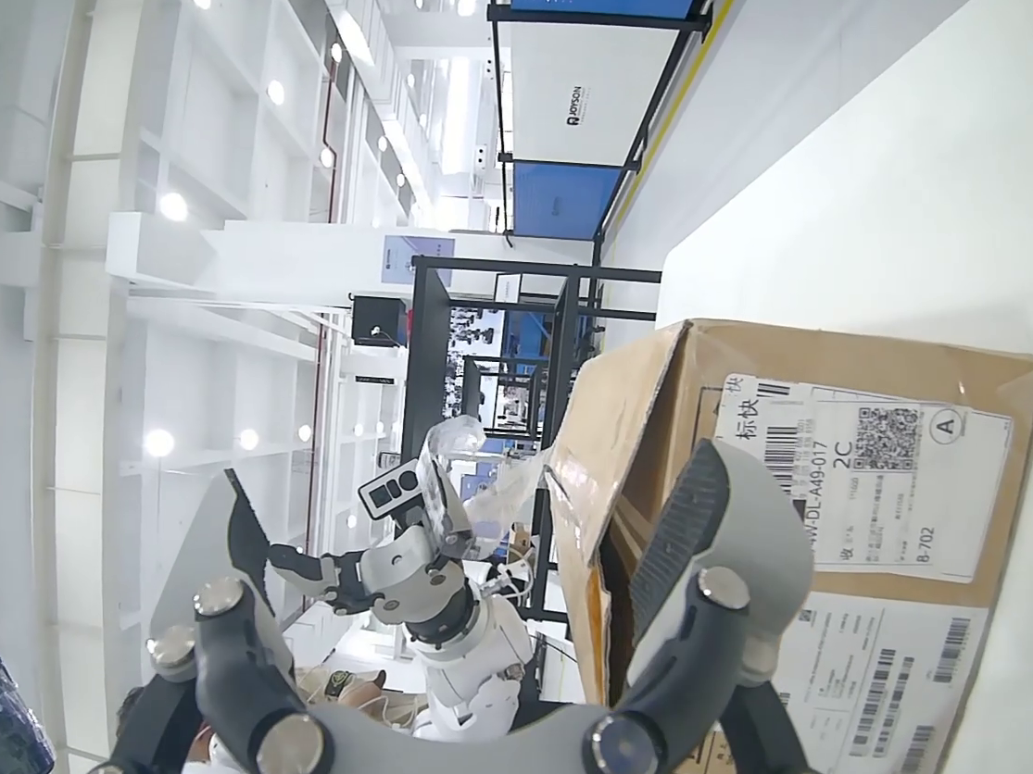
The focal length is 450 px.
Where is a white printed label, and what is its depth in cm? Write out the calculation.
Pixel: (893, 485)
Edges: (843, 571), (869, 395)
Size in pixels = √((869 − 843)² + (571 − 395)²) = 178 px
True size ≈ 7.9 cm
Distance = focal length × true size ÷ size in pixels = 450 × 7.9 ÷ 178 = 20.0 cm
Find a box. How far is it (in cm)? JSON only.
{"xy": [897, 447], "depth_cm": 18.8}
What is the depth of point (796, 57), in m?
1.441
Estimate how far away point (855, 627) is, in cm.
19.4
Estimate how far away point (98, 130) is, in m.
3.101
